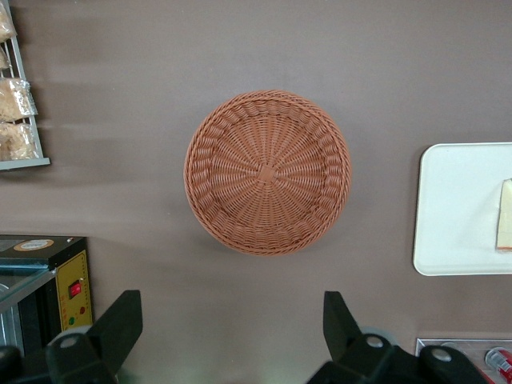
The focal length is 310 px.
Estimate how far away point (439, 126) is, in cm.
57.9
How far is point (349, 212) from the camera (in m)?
0.613
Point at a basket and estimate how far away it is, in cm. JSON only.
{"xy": [267, 172], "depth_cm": 58.6}
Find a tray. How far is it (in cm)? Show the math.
Location: (456, 209)
Opposite edges: (462, 143), (462, 274)
Apparent size = 274 − 143 = 131 px
True size ≈ 26.7 cm
Depth = focal length × true size ÷ apparent size = 310 × 26.7 ÷ 131 = 63.2 cm
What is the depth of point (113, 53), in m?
0.561
